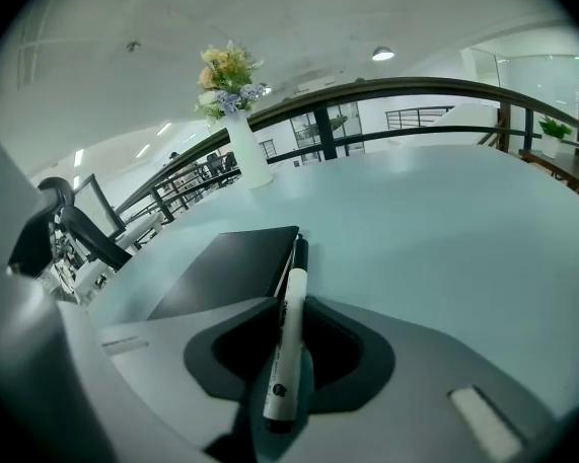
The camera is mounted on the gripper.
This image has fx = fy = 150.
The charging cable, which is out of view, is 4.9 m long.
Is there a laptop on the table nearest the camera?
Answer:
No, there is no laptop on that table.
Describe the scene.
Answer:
A gripper is working over a pale table in a bright indoor space. Items are set out on the tabletop, including flowers in a white vase toward the back. Behind the table are dark railings, with ceiling lights overhead and office-like furniture off to the left.
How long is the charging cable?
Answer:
4.9 m
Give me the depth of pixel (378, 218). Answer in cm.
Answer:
Roughly 17.8 cm
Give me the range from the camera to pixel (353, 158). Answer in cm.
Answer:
Roughly 44.3 cm
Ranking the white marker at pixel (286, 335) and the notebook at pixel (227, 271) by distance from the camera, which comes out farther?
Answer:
The notebook
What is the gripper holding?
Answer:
A white marker with a black cap
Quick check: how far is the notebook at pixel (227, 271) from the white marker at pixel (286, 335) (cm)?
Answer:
Roughly 10.2 cm
